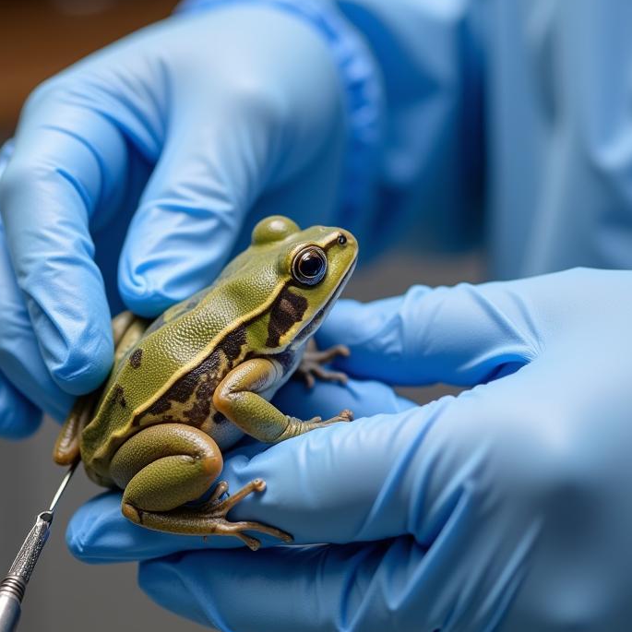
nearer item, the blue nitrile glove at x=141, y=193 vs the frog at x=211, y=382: frog
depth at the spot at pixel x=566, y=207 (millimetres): 465
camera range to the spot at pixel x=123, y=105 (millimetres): 489
